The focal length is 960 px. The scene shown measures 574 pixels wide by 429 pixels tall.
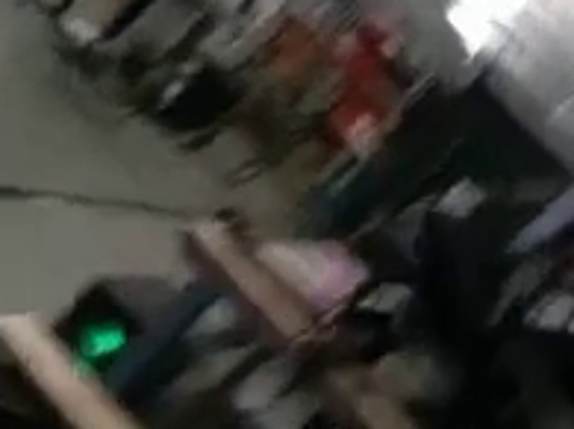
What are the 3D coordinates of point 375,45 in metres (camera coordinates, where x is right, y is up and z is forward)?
(0.424, 0.792, 4.642)

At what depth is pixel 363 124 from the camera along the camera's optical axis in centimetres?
463.8

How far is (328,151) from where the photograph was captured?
15.386 feet

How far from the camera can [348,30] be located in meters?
4.675

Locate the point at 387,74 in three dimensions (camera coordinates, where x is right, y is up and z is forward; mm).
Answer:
(479, 653, 4627)

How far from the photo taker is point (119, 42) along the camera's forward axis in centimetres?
487.5

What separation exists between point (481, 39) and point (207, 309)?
9.440ft

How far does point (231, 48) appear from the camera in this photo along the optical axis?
4.779 metres

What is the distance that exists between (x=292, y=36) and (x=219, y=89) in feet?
1.436

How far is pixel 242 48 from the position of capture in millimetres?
4770

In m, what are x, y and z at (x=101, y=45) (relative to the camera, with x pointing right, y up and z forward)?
(-0.914, 0.825, 4.883)

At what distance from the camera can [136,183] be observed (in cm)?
461.7

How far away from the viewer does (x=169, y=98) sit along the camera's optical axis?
4.812 metres

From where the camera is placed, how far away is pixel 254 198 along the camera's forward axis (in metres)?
4.760
